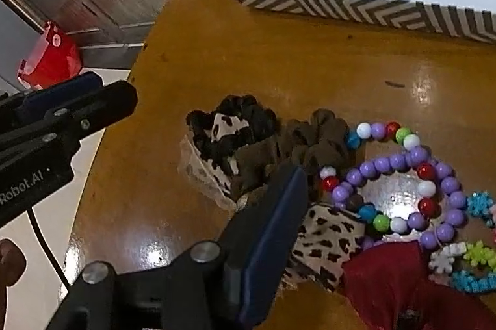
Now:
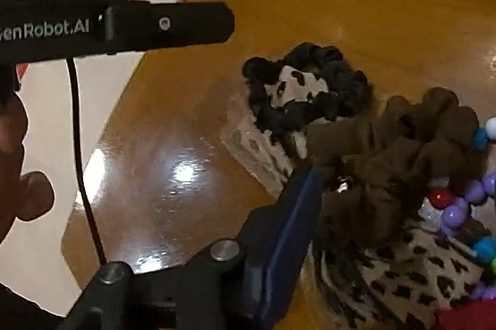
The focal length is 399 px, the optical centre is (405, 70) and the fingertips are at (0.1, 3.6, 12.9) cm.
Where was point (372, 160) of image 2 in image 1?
[280, 165]
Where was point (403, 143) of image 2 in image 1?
[297, 149]
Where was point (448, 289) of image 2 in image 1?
[346, 246]
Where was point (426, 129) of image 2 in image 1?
[313, 137]
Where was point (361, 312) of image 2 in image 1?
[289, 272]
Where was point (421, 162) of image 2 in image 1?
[308, 158]
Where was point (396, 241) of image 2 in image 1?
[306, 219]
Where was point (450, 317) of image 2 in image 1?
[350, 266]
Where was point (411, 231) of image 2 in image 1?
[313, 208]
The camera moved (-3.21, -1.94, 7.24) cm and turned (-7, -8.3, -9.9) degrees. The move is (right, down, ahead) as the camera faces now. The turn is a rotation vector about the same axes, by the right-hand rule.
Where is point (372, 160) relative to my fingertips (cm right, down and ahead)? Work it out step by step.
Match in image 1: (280, 165)
Lens distortion: small
Without the rotation = (280, 165) rotated by (7, 8.3, 9.9) degrees = (333, 96)
Disparity in y = 96 - 160 = -64 px
Pixels from centre = 96 - 70 = 26 px
Depth = (focal length * move down - pixels from centre * move ahead) / disparity = (399 * (-1.94) - 26 * 7.24) / (-64) = (-774.06 - 188.24) / (-64) = -962.3 / (-64) = 15.0 cm
Right of the camera = (x - centre x) * depth / focal length = (372 - 405) * 15.0 / 399 = -1.2 cm
Down from the camera = (y - centre y) * depth / focal length = (160 - 70) * 15.0 / 399 = 3.4 cm
Offset = (right, down, depth) - fingertips = (-1.2, 3.4, 15.0) - (0.1, 3.6, 12.9) = (-1.3, -0.2, 2.1) cm
Would closing now pinch that exact spot? no
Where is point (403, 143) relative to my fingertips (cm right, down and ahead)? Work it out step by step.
Match in image 1: (297, 149)
Lens distortion: small
Without the rotation = (297, 149) rotated by (7, 8.3, 9.9) degrees = (351, 84)
Disparity in y = 84 - 143 = -59 px
Pixels from centre = 84 - 70 = 14 px
Depth = (focal length * move down - pixels from centre * move ahead) / disparity = (399 * (-1.94) - 14 * 7.24) / (-59) = (-774.06 - 101.36) / (-59) = -875.42 / (-59) = 14.8 cm
Right of the camera = (x - centre x) * depth / focal length = (403 - 405) * 14.8 / 399 = -0.1 cm
Down from the camera = (y - centre y) * depth / focal length = (143 - 70) * 14.8 / 399 = 2.7 cm
Offset = (right, down, depth) - fingertips = (-0.1, 2.7, 14.8) - (0.1, 3.6, 12.9) = (-0.2, -0.9, 1.9) cm
Would closing now pinch that exact spot? no
